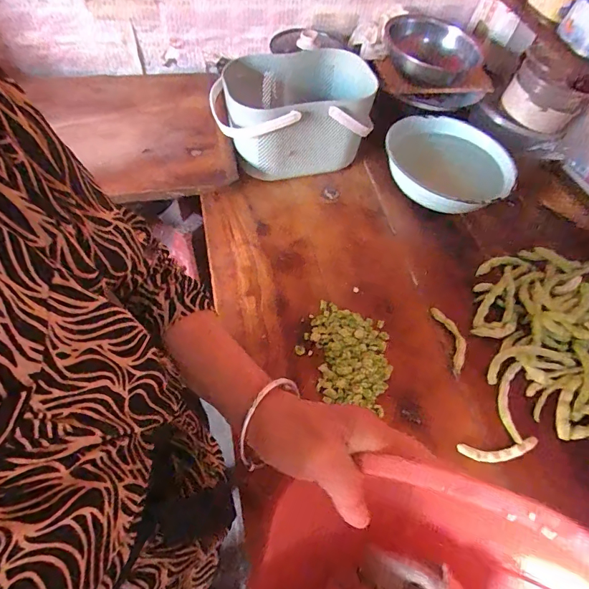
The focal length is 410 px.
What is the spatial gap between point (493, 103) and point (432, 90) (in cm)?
16.6

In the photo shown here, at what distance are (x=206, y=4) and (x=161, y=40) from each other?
13.3 cm

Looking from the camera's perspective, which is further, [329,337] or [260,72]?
[260,72]

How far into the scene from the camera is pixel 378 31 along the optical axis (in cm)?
97.9

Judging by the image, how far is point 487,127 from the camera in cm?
100.4

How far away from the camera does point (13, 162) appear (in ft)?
0.714

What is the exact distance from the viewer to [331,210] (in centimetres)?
86.2

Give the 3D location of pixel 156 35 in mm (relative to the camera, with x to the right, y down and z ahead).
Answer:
(-322, -604, 964)

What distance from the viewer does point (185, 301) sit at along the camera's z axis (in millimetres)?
345

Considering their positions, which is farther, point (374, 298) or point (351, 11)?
point (351, 11)

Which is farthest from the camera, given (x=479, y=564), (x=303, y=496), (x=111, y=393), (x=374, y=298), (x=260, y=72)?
(x=260, y=72)

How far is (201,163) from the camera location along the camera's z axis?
81.4 centimetres

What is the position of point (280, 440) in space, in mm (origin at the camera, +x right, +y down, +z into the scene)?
(-9, 96, 272)

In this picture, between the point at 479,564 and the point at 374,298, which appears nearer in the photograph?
the point at 479,564

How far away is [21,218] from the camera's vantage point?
214mm

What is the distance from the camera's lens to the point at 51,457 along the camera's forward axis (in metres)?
0.206

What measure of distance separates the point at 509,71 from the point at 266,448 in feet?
3.892

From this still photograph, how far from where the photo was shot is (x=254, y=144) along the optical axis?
810mm

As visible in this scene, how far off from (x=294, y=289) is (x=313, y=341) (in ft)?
0.364

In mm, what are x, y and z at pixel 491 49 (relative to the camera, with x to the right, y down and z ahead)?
(499, -618, 1043)

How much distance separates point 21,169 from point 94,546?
0.690 feet

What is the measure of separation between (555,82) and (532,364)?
636 millimetres

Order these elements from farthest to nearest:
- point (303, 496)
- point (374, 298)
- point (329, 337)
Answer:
point (374, 298), point (329, 337), point (303, 496)
